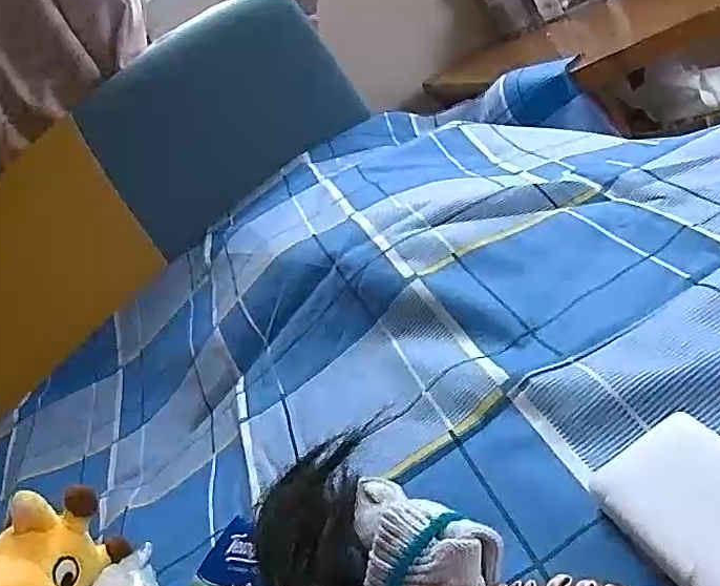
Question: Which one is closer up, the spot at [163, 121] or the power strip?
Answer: The camera can't see the power strip from here.

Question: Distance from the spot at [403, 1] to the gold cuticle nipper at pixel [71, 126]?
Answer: I don't see the gold cuticle nipper anywhere in the frame.

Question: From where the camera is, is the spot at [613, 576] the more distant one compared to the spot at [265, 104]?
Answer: No

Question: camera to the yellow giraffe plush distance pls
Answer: Approx. 0.337 m

